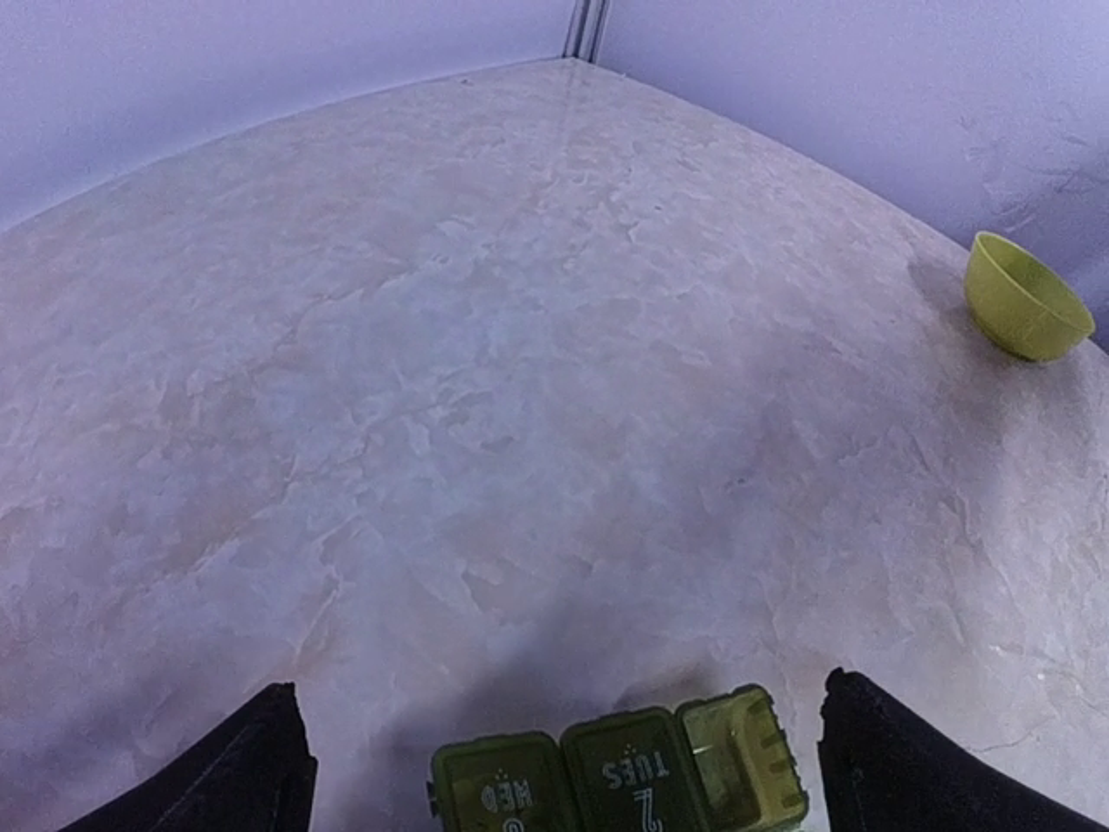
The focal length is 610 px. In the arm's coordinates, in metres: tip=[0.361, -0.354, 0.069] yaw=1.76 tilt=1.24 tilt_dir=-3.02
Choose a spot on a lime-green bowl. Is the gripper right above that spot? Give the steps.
Lime-green bowl: pixel (1026, 311)
Spot straight below the gripper: (534, 763)
Offset right in the image ≈ 0.313 m
Offset up in the image ≈ 0.233 m
Image right, in the arm's axes = (cos(yaw), sin(yaw)) = (cos(1.76), sin(1.76)) = (-0.188, 0.982)
Image up, in the arm's axes = (-sin(yaw), cos(yaw)) = (-0.982, -0.188)
Move = offset right × image right + offset up × image up = 0.313 × (-0.188, 0.982) + 0.233 × (-0.982, -0.188) = (-0.288, 0.264) m
New position = tip + move = (0.361, -0.354) + (-0.288, 0.264) = (0.073, -0.090) m
Length of the move = √((-0.288)² + 0.264²) = 0.391 m
Lined up (within 0.02 m)? 0.391 ≥ 0.02, so no
